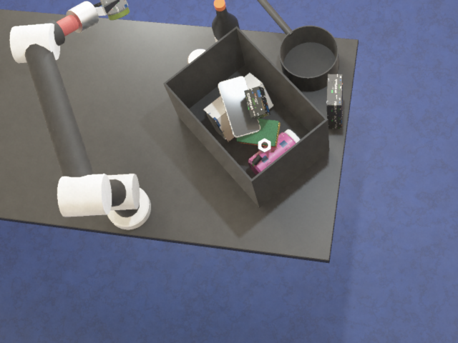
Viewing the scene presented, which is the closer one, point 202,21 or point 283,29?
point 283,29

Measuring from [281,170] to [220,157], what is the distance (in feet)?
0.63

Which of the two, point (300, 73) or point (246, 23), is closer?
point (300, 73)

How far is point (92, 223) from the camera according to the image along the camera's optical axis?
245.5 centimetres

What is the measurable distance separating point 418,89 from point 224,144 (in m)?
1.29

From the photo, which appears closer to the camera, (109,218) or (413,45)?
(109,218)

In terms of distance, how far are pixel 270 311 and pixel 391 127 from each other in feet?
2.90

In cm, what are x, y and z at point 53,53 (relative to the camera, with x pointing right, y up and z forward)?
(-45.6, 30.7, 222.2)

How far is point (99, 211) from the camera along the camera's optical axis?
197.6cm

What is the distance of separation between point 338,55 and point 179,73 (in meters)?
0.46

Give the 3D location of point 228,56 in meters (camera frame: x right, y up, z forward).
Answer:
(-0.001, 0.331, 2.456)

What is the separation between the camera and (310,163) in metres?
2.42

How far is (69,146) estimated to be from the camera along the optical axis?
6.680 ft

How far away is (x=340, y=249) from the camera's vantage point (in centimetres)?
328.7

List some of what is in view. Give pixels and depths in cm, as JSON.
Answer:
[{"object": "box", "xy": [257, 102], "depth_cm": 228.0}, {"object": "pot", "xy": [305, 53], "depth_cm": 255.2}]

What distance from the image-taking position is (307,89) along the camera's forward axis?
2.50 m

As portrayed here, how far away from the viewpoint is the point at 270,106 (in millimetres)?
2476

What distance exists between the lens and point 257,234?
7.812 feet
